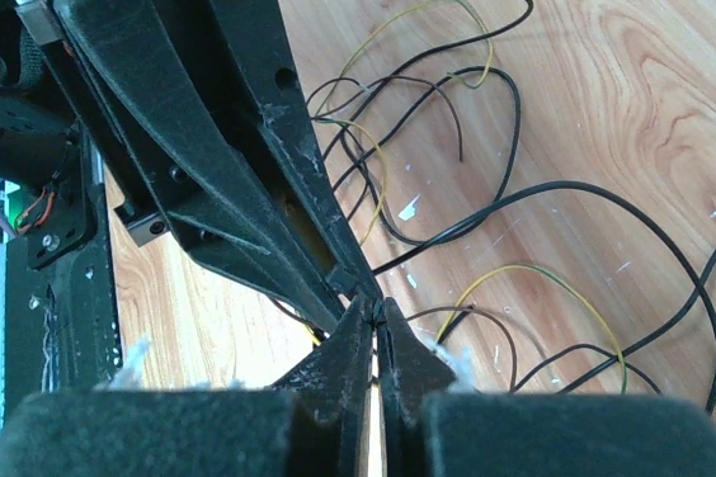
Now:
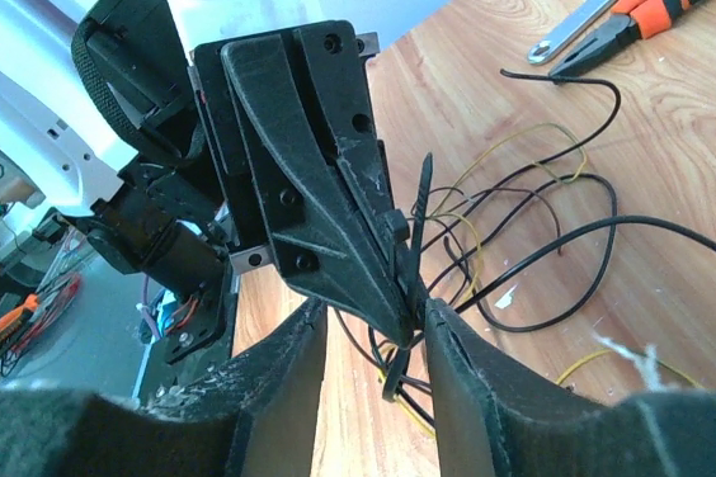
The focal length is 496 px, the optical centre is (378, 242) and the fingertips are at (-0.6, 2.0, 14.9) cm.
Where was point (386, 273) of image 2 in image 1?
[322, 278]
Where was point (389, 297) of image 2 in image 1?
[327, 303]
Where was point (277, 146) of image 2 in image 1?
[167, 137]
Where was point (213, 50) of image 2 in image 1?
out of view
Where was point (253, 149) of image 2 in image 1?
[128, 128]
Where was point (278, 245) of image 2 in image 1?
[177, 222]
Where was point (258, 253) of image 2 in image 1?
[157, 221]
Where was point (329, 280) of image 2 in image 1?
[247, 258]
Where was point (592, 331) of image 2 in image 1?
[492, 250]
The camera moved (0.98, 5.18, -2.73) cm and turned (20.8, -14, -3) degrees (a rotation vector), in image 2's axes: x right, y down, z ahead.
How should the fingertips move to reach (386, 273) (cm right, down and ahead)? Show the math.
Same point in image 1: (322, 278)
Lens distortion: small
Without the rotation = (322, 278) rotated by (-20.8, 14, 3) degrees = (439, 474)
Disparity in y = 474 - 273 = 201 px
Pixels from centre = 474 - 242 = 232 px
Depth = (focal length × move down - pixels from centre × move ahead) / disparity = (496 × 5.18 - 232 × (-2.73)) / 201 = (2569.28 - (-633.36)) / 201 = 3202.64 / 201 = 15.9 cm
Right of the camera = (x - centre x) × depth / focal length = (386 - 378) × 15.9 / 496 = 0.3 cm
Down from the camera = (y - centre y) × depth / focal length = (273 - 242) × 15.9 / 496 = 1.0 cm
Offset = (right, down, depth) - fingertips = (0.3, 1.0, 15.9) - (-0.6, 2.0, 14.9) = (0.9, -1.0, 1.0) cm
If I closed now, would that point be between the fingertips? maybe
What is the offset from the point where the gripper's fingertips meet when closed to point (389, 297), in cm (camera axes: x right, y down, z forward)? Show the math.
Same point in image 1: (327, 303)
Lens distortion: small
Without the rotation = (327, 303) rotated by (-20.8, 14, 3) degrees = (443, 505)
Disparity in y = 505 - 297 = 208 px
Pixels from centre = 505 - 242 = 263 px
Depth = (focal length × move down - pixels from centre × move ahead) / disparity = (496 × 5.18 - 263 × (-2.73)) / 208 = (2569.28 - (-717.99)) / 208 = 3287.27 / 208 = 15.8 cm
Right of the camera = (x - centre x) × depth / focal length = (389 - 378) × 15.8 / 496 = 0.4 cm
Down from the camera = (y - centre y) × depth / focal length = (297 - 242) × 15.8 / 496 = 1.8 cm
Offset = (right, down, depth) - fingertips = (0.4, 1.8, 15.8) - (-0.6, 2.0, 14.9) = (1.0, -0.2, 0.9) cm
If I closed now, would that point be between the fingertips? maybe
